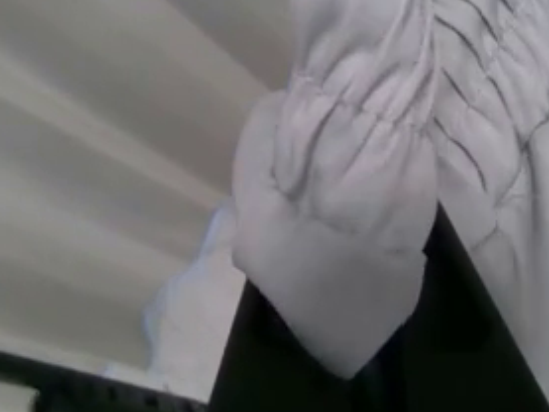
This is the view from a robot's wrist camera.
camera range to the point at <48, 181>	3.8ft
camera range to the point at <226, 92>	4.3ft
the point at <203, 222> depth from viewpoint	4.7ft
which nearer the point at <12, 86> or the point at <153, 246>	The point at <12, 86>
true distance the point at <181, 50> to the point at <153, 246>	1.4ft
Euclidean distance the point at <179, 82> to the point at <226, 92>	0.4ft
